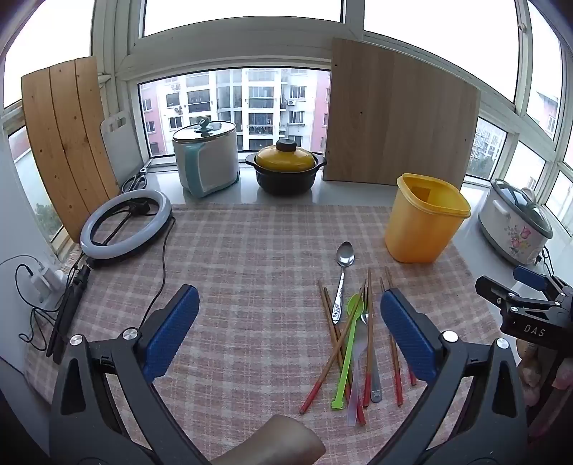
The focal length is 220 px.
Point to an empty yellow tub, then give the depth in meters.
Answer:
(426,218), 0.303 meters

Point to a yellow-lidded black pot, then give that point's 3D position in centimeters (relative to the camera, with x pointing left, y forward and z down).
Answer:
(286,166), at (0.1, 49.0, -13.6)

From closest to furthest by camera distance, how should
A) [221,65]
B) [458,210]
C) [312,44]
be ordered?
[458,210] → [312,44] → [221,65]

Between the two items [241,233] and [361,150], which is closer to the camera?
[241,233]

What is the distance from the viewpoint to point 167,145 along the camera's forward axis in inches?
26.08

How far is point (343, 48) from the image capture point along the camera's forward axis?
0.413 meters

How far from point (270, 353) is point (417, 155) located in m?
0.658

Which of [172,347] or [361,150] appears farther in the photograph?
[361,150]

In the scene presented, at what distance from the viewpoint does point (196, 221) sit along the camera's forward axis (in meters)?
0.452

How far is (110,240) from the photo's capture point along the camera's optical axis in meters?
0.381

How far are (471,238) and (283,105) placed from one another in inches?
26.85

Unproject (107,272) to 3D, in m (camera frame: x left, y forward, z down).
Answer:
(0.355, 0.323, 0.092)

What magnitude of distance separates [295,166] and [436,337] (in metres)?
0.467

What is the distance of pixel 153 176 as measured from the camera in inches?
24.29

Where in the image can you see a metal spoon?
(342, 274)

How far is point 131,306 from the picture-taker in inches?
11.08

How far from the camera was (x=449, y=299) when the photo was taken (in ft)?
1.022

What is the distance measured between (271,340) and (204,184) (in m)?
0.383

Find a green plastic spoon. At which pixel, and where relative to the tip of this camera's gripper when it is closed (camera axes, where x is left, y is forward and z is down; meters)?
[349, 343], offset (-0.084, 0.127, 0.123)

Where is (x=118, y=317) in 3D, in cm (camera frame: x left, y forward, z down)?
(27.7, 26.1, 15.1)

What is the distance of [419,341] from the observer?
65 mm

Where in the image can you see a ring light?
(125, 222)

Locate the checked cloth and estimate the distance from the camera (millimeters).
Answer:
(251, 257), 385 millimeters
